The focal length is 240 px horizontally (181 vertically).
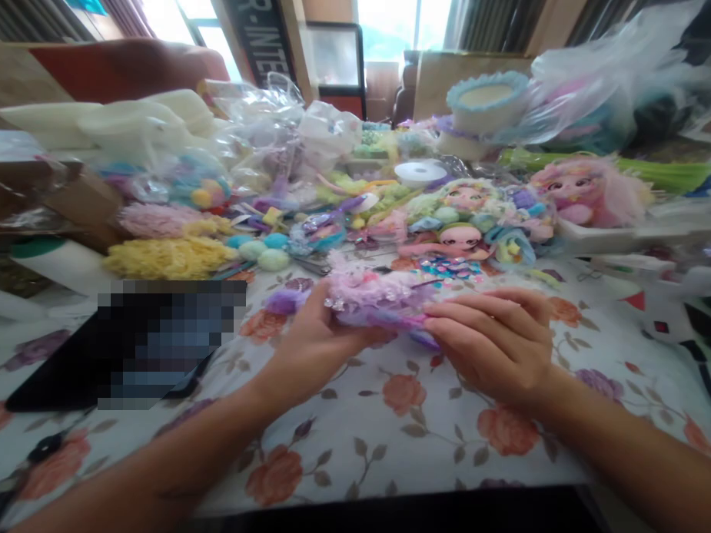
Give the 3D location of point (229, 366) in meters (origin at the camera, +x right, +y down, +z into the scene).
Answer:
(-0.120, 0.128, 0.254)

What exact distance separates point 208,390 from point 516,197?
474 millimetres

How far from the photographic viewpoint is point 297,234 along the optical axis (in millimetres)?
354

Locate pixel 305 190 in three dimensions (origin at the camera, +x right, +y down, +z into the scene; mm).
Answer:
(-88, -184, 456)

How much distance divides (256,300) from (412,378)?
0.213 metres

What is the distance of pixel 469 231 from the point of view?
323 millimetres

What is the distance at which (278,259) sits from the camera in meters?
0.341

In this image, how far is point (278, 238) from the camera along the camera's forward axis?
36.0 cm

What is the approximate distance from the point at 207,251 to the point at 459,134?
1.672 ft

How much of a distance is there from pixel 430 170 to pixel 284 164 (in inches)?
10.96

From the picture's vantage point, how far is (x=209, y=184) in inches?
14.64

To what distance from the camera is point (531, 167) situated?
384mm

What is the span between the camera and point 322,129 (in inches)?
17.98

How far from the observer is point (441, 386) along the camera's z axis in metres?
0.215

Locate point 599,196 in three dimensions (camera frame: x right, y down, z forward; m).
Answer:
(0.324, -0.124, 0.276)

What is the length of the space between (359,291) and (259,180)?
42.6 cm

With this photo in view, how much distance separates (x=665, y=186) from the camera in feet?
1.093

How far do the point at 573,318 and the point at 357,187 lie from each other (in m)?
0.403
